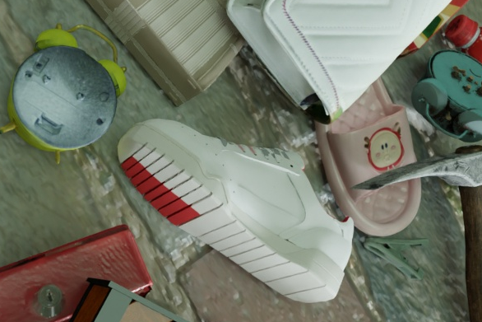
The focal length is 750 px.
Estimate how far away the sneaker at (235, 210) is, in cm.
67.0
